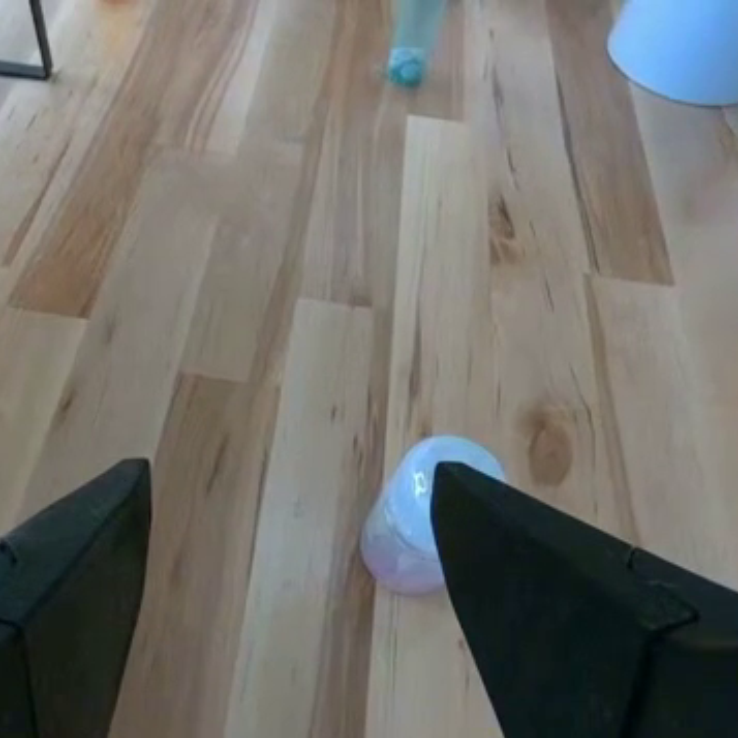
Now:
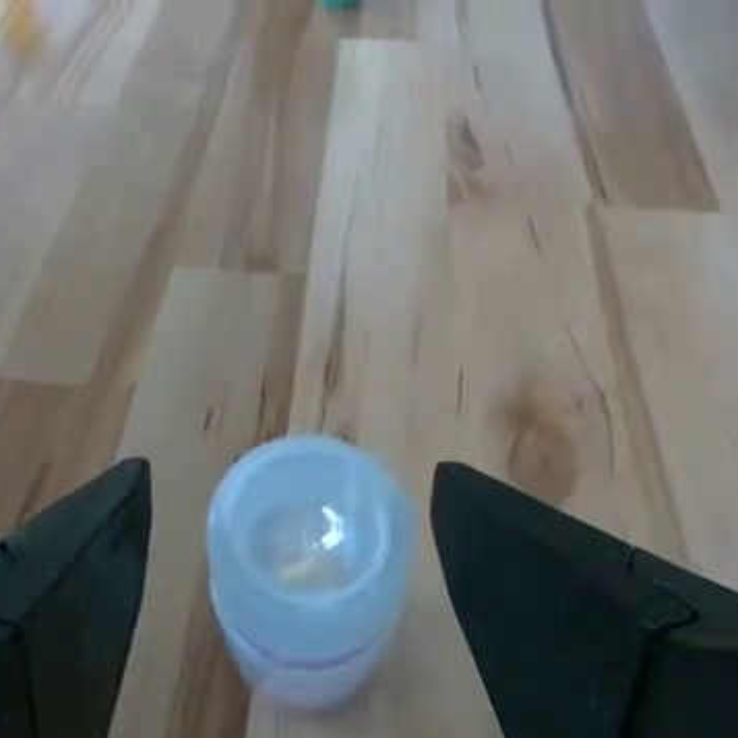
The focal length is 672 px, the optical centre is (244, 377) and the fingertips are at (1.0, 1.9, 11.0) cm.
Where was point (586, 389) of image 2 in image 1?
[579, 407]
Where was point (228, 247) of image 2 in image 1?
[335, 285]
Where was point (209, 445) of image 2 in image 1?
[336, 430]
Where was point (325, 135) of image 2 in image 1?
[399, 200]
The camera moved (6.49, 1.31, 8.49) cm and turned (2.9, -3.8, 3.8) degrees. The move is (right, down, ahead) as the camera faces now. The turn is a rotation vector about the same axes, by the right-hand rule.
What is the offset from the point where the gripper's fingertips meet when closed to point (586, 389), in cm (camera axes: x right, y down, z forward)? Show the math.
Same point in image 1: (579, 407)
Lens distortion: small
With the camera's turn undone = (579, 407) rotated by (-2.9, 3.8, -3.8) degrees = (640, 418)
Shift in x = 640 - 586 = 54 px
Pixels from centre = 640 - 244 = 396 px
Depth = (focal length × move right - pixels from centre × move ahead) / shift = (672 × 6.49 - 396 × 8.49) / 54 = (4361.28 - 3362.04) / 54 = 999.24 / 54 = 18.5 cm
Right of the camera = (x - centre x) × depth / focal length = (586 - 244) × 18.5 / 672 = 9.4 cm
Down from the camera = (y - centre y) × depth / focal length = (389 - 377) × 18.5 / 672 = 0.3 cm
Offset = (right, down, depth) - fingertips = (9.4, 0.3, 18.5) - (1.0, 1.9, 11.0) = (8.4, -1.6, 7.5) cm
Between the fingers? no
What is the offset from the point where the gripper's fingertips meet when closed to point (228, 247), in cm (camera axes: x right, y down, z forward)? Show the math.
Same point in image 1: (335, 285)
Lens distortion: small
With the camera's turn undone = (335, 285) rotated by (-2.9, 3.8, -3.8) degrees = (375, 311)
Shift in x = 375 - 228 = 147 px
Pixels from centre = 375 - 244 = 131 px
Depth = (focal length × move right - pixels from centre × move ahead) / shift = (672 × 6.49 - 131 × 8.49) / 147 = (4361.28 - 1112.19) / 147 = 3249.09 / 147 = 22.1 cm
Right of the camera = (x - centre x) × depth / focal length = (228 - 244) × 22.1 / 672 = -0.5 cm
Down from the camera = (y - centre y) × depth / focal length = (247 - 377) × 22.1 / 672 = -4.3 cm
Offset = (right, down, depth) - fingertips = (-0.5, -4.3, 22.1) - (1.0, 1.9, 11.0) = (-1.5, -6.2, 11.1) cm
Between the fingers? no
